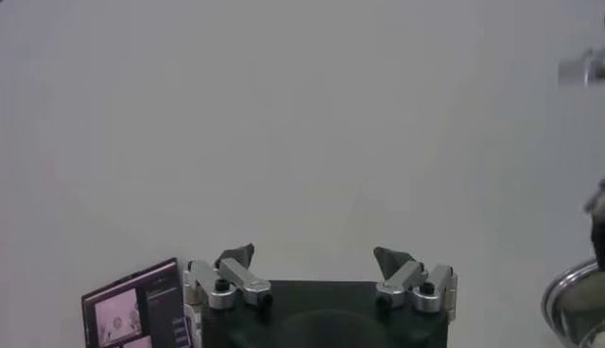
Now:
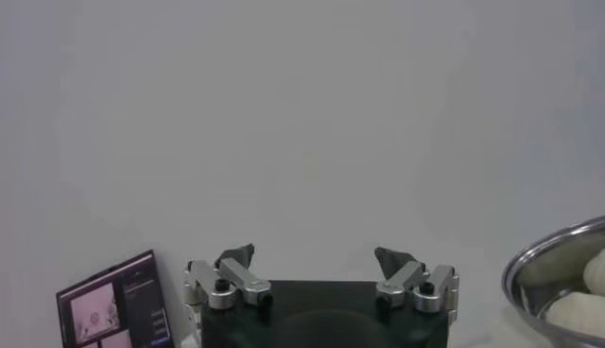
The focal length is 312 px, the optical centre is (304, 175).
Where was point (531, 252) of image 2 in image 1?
[572, 277]
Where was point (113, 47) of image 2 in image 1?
[145, 59]
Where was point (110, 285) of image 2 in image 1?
[133, 290]
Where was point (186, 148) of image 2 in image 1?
[212, 158]
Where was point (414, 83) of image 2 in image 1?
[443, 98]
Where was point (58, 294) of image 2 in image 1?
[83, 297]
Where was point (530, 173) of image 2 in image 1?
[565, 192]
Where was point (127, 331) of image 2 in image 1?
[148, 337]
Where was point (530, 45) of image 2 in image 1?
[565, 61]
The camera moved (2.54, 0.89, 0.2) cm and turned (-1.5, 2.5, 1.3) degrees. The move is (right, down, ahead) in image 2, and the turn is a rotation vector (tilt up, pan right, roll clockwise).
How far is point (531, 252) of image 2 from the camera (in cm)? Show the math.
In image 1: (572, 277)
Lens distortion: small
With the camera's turn undone = (572, 277) rotated by (1.5, -2.5, -1.3) degrees = (549, 259)
Parallax in x = 549 - 531 = 18 px
Pixels from centre = 549 - 304 = 245 px
Depth = (focal length × move right - pixels from centre × move ahead) / parallax = (312 × 2.54 - 245 × 0.2) / 18 = (792.48 - 49) / 18 = 743.48 / 18 = 41.3 cm
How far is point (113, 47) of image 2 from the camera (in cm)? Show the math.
In image 1: (145, 59)
Lens distortion: small
With the camera's turn undone = (145, 59) rotated by (1.5, -2.5, -1.3) degrees = (123, 51)
Parallax in x = 123 - 113 = 10 px
Pixels from centre = 123 - 304 = -181 px
Depth = (focal length × move right - pixels from centre × move ahead) / parallax = (312 × 2.54 - (-181) × 0.2) / 10 = (792.48 - (-36.2)) / 10 = 828.68 / 10 = 82.9 cm
